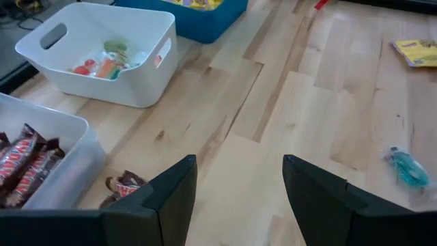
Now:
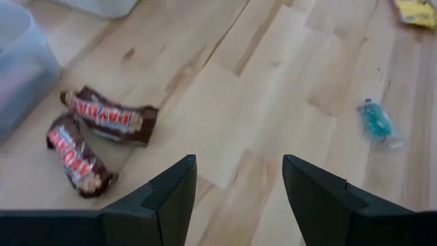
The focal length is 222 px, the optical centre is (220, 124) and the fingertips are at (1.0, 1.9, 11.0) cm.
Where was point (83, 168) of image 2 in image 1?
out of view
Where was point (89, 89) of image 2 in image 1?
[128, 174]
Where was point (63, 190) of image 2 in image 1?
out of view
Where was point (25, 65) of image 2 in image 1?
[80, 161]
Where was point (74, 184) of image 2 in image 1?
out of view
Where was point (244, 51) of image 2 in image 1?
[260, 119]
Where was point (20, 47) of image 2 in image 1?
[77, 148]
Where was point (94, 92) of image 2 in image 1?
[133, 176]
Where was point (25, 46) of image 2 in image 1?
[81, 146]
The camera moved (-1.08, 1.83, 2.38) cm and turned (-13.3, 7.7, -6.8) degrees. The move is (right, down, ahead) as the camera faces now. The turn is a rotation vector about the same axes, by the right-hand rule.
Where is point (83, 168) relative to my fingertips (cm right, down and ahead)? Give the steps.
Same point in image 1: out of view, so can't triangulate
Depth by eye ≈ 18.2 cm
Right of the camera ≈ -11.4 cm
Down from the camera ≈ 3.6 cm
From the fingertips = (right, down, depth) - fingertips = (-11.4, 3.6, 18.2) - (1.0, 1.9, 11.0) = (-12.4, 1.7, 7.2) cm
Is that point where the fingertips would close? no
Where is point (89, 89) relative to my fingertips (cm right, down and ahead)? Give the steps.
Same point in image 1: (128, 174)
Lens distortion: small
With the camera's turn undone = (128, 174) rotated by (13.3, -7.7, 6.8) degrees = (90, 110)
Disparity in y = 110 - 89 = 21 px
Pixels from centre = 110 - 124 = -14 px
Depth = (focal length * move down - pixels from centre * move ahead) / disparity = (222 * 1.83 - (-14) * 2.38) / 21 = (406.26 - (-33.32)) / 21 = 439.58 / 21 = 20.9 cm
Right of the camera ≈ -12.5 cm
Down from the camera ≈ -3.3 cm
From the fingertips = (right, down, depth) - fingertips = (-12.5, -3.3, 20.9) - (1.0, 1.9, 11.0) = (-13.5, -5.2, 9.9) cm
Is that point where the fingertips would close? no
